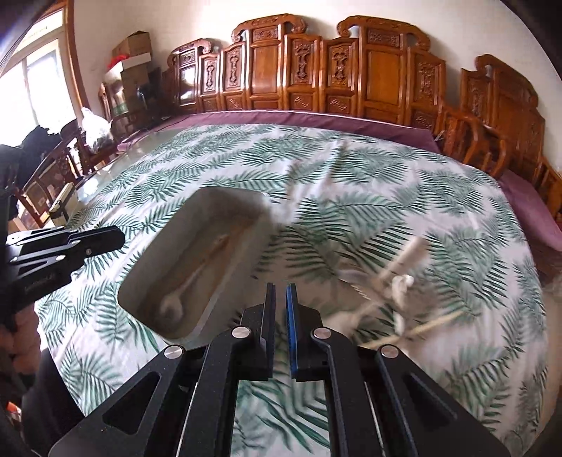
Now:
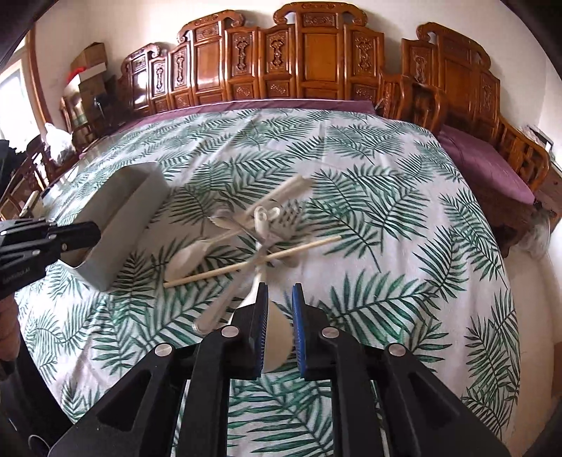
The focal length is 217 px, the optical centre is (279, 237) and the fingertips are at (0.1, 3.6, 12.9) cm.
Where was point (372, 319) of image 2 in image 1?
[474, 381]
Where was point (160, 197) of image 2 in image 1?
[267, 238]
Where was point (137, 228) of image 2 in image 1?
[245, 278]
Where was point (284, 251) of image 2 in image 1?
[424, 327]
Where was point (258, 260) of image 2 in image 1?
[404, 335]
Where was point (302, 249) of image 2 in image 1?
[436, 325]
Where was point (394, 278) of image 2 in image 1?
[487, 345]
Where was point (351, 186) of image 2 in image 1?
[457, 251]
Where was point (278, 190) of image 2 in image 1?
[404, 252]
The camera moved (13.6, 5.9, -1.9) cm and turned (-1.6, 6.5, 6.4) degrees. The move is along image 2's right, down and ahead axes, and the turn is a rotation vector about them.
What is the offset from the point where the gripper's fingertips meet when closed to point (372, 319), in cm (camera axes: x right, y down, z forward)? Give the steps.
In image 1: (474, 381)
Lens distortion: too large to triangulate
Depth by eye ≈ 17.1 cm
Right of the camera ≈ 8.3 cm
Down from the camera ≈ 7.3 cm
Offset = (right, down, depth) − fingertips = (8.3, 7.3, 17.1) − (0.1, 3.6, 12.9) = (8.2, 3.7, 4.2) cm
Would the fingertips close on that exact spot? no
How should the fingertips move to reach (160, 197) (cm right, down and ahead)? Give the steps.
In image 1: (267, 238)
Lens distortion: too large to triangulate
Depth by eye ≈ 29.5 cm
Right of the camera ≈ -18.4 cm
Down from the camera ≈ -6.1 cm
Offset = (right, down, depth) − fingertips = (-18.4, -6.1, 29.5) − (0.1, 3.6, 12.9) = (-18.5, -9.7, 16.6) cm
Would the fingertips close on that exact spot? no
